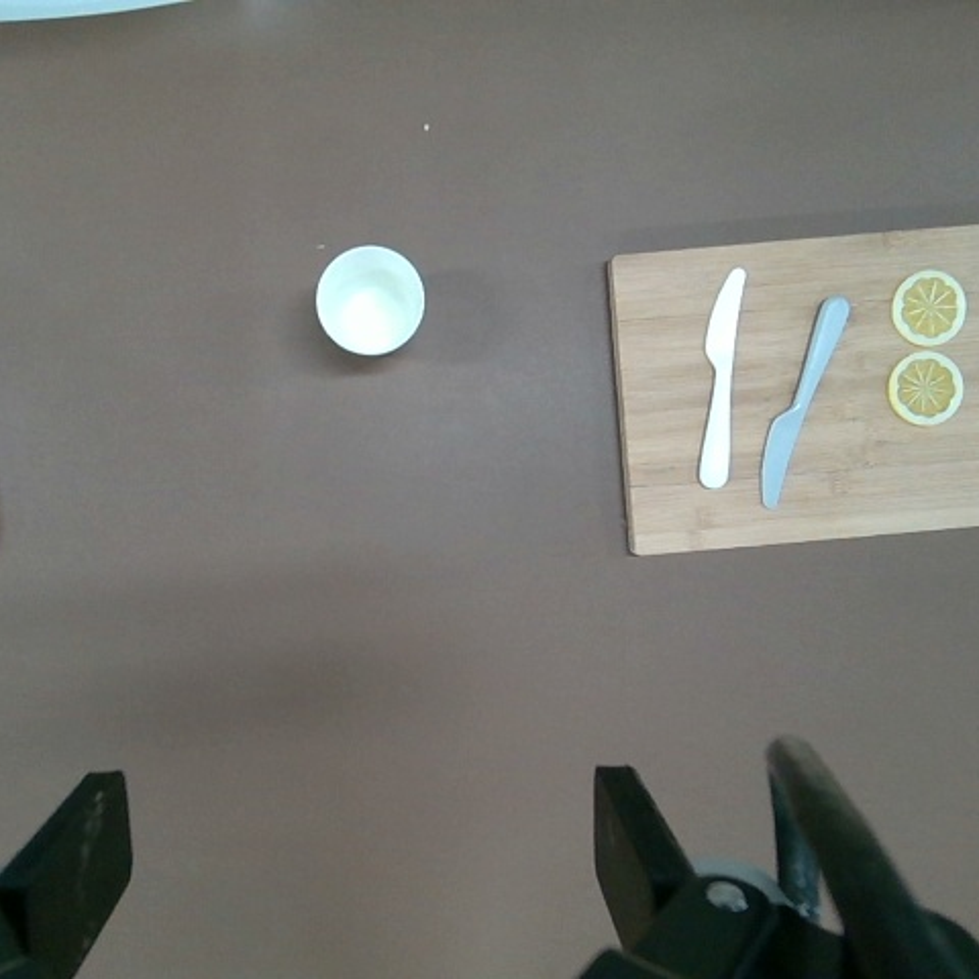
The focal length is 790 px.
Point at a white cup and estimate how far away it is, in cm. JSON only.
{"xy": [370, 286], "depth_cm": 59.9}
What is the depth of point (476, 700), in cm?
64.7
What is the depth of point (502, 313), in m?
0.635
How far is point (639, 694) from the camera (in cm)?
64.5
